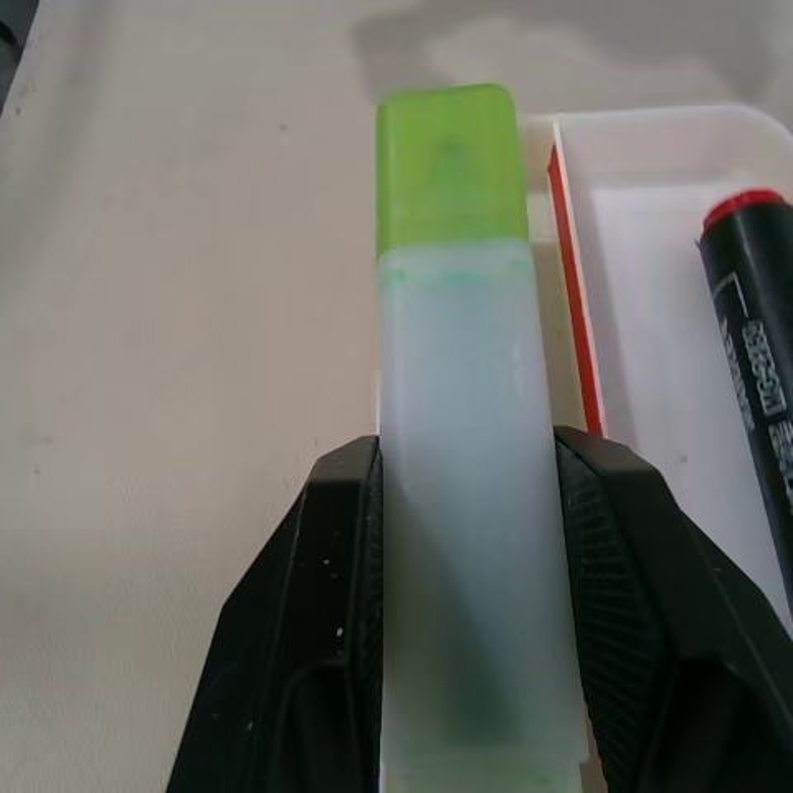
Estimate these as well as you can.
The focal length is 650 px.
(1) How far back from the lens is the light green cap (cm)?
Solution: 10.2
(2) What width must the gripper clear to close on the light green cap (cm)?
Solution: 2.4
